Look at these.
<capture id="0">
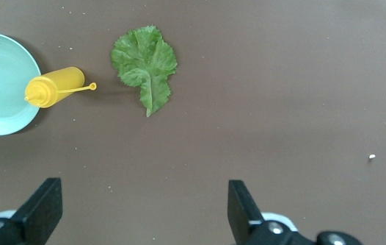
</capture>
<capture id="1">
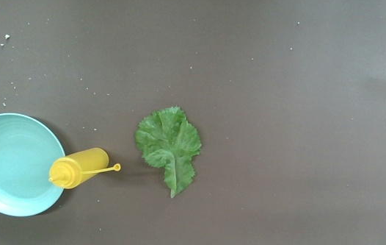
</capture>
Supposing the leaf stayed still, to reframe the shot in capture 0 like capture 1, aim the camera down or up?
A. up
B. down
A
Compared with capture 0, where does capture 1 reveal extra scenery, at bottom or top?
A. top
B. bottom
A
